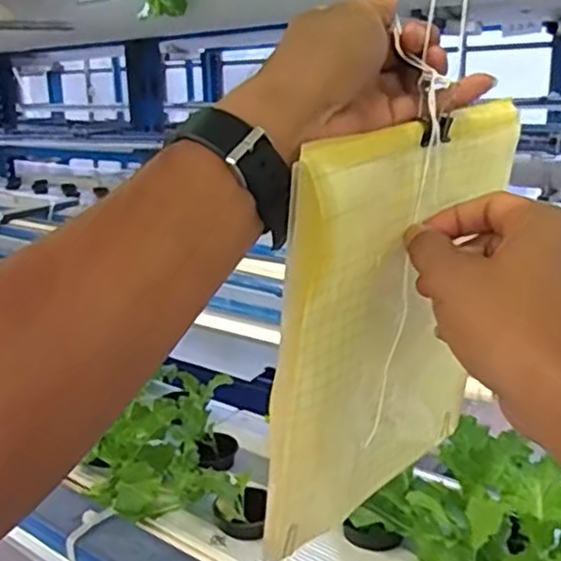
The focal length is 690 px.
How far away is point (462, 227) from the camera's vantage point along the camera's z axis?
37.8 centimetres

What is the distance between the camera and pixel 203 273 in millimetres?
295

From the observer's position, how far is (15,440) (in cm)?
23.7

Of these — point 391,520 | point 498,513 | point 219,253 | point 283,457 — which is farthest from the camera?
point 391,520

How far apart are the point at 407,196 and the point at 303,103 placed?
8.7 centimetres

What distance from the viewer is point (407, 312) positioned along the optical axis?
412 millimetres

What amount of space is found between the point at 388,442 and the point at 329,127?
0.721 feet

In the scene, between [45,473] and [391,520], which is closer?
[45,473]

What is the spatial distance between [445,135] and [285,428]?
0.18 m

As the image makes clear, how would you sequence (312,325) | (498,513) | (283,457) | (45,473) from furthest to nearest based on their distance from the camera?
(498,513), (283,457), (312,325), (45,473)

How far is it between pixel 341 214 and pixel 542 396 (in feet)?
0.37

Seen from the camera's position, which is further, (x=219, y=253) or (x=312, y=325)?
(x=312, y=325)

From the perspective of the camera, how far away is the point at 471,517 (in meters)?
0.65

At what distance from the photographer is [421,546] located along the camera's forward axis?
747 millimetres

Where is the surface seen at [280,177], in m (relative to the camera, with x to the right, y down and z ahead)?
(0.000, -0.046, 0.306)

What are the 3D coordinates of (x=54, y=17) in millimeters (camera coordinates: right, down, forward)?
(-385, -448, 1118)

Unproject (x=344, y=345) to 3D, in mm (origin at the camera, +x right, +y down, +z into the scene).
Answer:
(33, 34, 371)

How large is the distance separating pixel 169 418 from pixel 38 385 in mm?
623

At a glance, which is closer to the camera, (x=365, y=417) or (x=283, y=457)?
(x=283, y=457)

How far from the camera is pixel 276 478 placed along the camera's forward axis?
1.263 ft

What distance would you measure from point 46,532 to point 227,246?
195 mm

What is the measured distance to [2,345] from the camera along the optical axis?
9.01 inches

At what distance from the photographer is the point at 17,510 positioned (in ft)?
0.85
